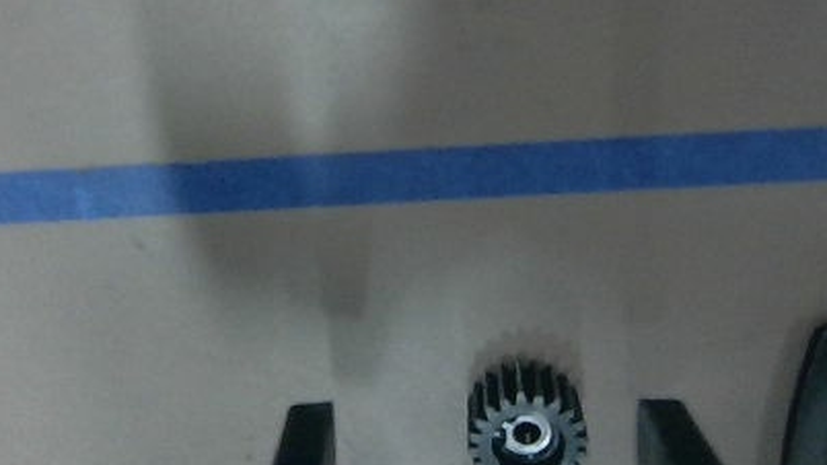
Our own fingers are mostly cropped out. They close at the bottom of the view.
In the wrist camera image, what side-to-side and up-down translation aligns the tool tip with the small dark toothed bearing gear? I need it in millimetres. -> right by 8 millimetres, up by 1 millimetre
